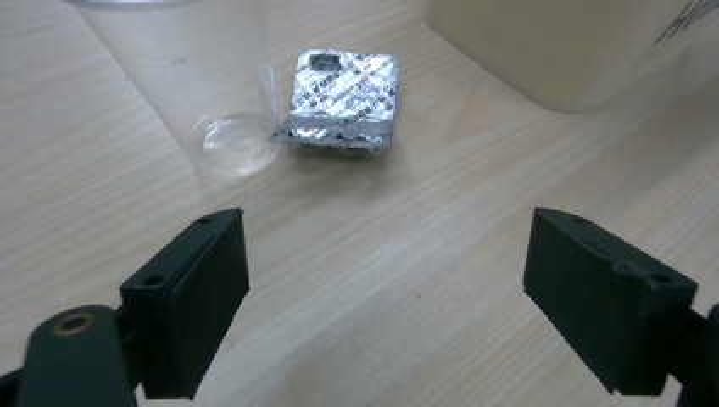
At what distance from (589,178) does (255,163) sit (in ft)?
0.557

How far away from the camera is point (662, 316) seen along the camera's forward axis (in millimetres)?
62

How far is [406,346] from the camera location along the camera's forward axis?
5.57 inches

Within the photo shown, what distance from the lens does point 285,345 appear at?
142 millimetres

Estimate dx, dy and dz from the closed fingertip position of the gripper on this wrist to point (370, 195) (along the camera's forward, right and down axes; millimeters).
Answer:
(67, -4, -10)

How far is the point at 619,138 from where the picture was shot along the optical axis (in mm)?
203

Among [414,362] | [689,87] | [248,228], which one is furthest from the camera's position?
[689,87]

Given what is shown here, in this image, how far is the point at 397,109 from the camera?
213 millimetres

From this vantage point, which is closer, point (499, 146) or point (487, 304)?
point (487, 304)

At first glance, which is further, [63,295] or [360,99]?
[360,99]

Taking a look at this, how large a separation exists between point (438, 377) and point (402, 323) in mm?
23

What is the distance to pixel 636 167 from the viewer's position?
191 millimetres

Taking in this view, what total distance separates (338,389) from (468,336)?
5.4cm

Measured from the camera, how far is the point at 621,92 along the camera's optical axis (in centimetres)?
22.3

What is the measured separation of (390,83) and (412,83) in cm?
2.8

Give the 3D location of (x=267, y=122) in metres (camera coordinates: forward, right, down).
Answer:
(0.171, -0.042, -0.037)

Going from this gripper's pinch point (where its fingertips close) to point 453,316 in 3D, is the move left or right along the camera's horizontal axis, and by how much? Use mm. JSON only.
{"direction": "right", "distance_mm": 28}

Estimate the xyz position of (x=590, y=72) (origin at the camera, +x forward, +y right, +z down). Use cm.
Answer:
(18.8, 12.0, -6.8)

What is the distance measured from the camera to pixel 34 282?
15.4cm

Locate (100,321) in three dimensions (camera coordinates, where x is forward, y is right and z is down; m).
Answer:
(0.061, -0.043, 0.020)

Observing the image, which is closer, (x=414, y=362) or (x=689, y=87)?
(x=414, y=362)

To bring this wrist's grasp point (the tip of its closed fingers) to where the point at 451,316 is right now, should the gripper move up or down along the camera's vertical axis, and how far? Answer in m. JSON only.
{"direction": "down", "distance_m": 0.039}

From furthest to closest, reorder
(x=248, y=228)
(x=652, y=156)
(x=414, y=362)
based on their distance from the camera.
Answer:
(x=652, y=156) > (x=248, y=228) > (x=414, y=362)

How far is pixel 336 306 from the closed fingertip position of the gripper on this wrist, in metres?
0.055

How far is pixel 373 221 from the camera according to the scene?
17.2 cm

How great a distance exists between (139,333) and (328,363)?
87mm
